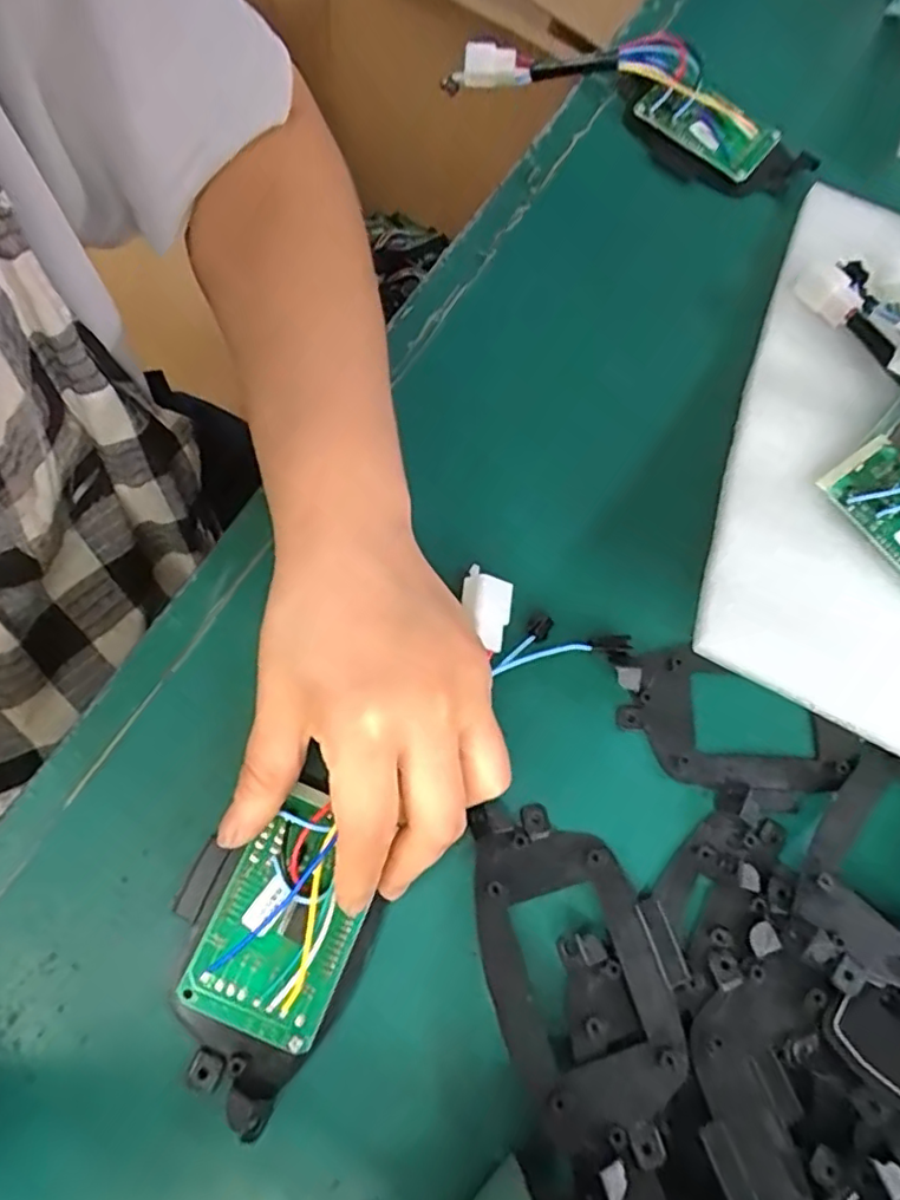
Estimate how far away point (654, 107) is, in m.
0.39
